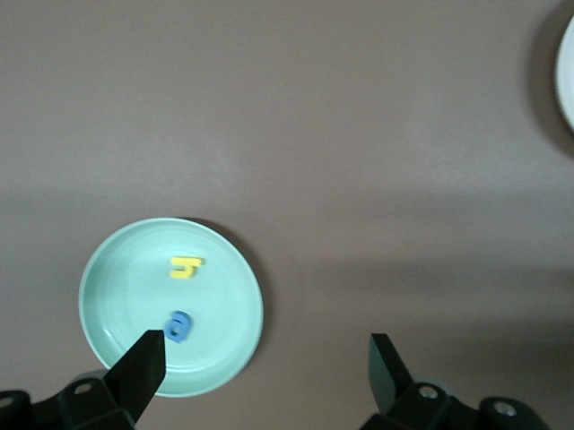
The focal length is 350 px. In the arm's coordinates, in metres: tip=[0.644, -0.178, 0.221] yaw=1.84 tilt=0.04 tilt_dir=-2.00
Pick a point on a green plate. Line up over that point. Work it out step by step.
Green plate: at (134, 286)
Going straight down, the gripper lands at: (286, 261)
Error right in the image ≈ -0.173 m
Error up in the image ≈ -0.026 m
Image right, in the arm's axes = (cos(yaw), sin(yaw)) = (cos(1.84), sin(1.84)) = (-0.266, 0.964)
Image up, in the arm's axes = (-sin(yaw), cos(yaw)) = (-0.964, -0.266)
Move = error right * image right + error up * image up = -0.173 * (-0.266, 0.964) + (-0.026) * (-0.964, -0.266) = (0.071, -0.160) m
Target = tip + move = (0.644, -0.178) + (0.071, -0.160) = (0.715, -0.338) m
Distance to move = sqrt(0.071^2 + (-0.160)^2) = 0.175 m
Lined up already (within 0.02 m)? 0.175 >= 0.02, so no
